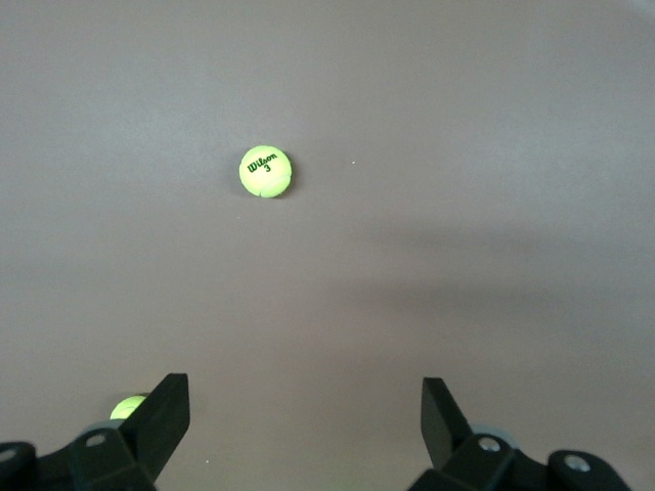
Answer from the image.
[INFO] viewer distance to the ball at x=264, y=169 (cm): 50.6
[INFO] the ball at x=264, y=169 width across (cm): 6.6
